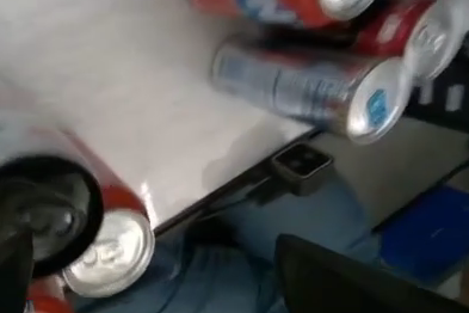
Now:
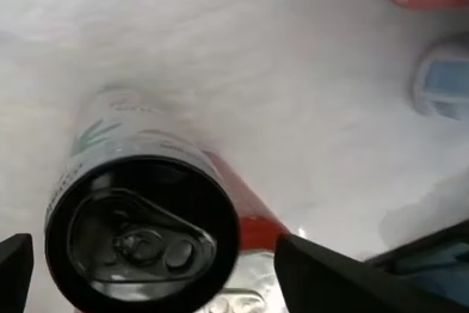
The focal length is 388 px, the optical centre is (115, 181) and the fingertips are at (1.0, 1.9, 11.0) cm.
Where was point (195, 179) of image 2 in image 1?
[70, 168]
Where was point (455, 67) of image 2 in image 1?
[236, 62]
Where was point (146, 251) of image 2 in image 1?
[39, 223]
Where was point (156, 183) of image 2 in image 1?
[43, 173]
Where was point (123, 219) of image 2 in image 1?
[20, 202]
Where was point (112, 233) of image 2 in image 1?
[14, 214]
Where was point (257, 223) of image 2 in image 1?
[112, 190]
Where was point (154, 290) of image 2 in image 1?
[46, 250]
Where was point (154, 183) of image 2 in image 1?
[41, 173]
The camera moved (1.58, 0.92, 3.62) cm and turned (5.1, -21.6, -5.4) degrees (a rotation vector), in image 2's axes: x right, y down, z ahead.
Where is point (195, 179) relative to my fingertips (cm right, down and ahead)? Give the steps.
In image 1: (70, 168)
Lens distortion: small
Without the rotation = (70, 168) rotated by (-5.1, 21.6, 5.4) degrees = (219, 206)
Shift in y = 206 - 179 = 27 px
Pixels from centre = 206 - 181 = 25 px
Depth = (focal length * move down - pixels from centre * move ahead) / shift = (388 * 0.92 - 25 * 3.62) / 27 = (356.96 - 90.5) / 27 = 266.46 / 27 = 9.9 cm
Right of the camera = (x - centre x) * depth / focal length = (195 - 115) * 9.9 / 388 = 2.0 cm
Down from the camera = (y - centre y) * depth / focal length = (179 - 181) * 9.9 / 388 = -0.1 cm
From the fingertips = (right, down, depth) - fingertips = (2.0, -0.1, 9.9) - (1.0, 1.9, 11.0) = (1.0, -2.0, -1.1) cm
Between the fingers? no
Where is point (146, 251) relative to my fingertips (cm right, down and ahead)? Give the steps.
In image 1: (39, 223)
Lens distortion: small
Without the rotation = (39, 223) rotated by (-5.1, 21.6, 5.4) degrees = (182, 258)
Shift in x = 182 - 146 = 36 px
Pixels from centre = 182 - 115 = 67 px
Depth = (focal length * move right - pixels from centre * move ahead) / shift = (388 * 1.58 - 67 * 3.62) / 36 = (613.04 - 242.54) / 36 = 370.5 / 36 = 10.3 cm
Right of the camera = (x - centre x) * depth / focal length = (146 - 115) * 10.3 / 388 = 0.8 cm
Down from the camera = (y - centre y) * depth / focal length = (251 - 181) * 10.3 / 388 = 1.9 cm
From the fingertips = (right, down, depth) - fingertips = (0.8, 1.9, 10.3) - (1.0, 1.9, 11.0) = (-0.2, 0.0, -0.7) cm
Between the fingers? yes
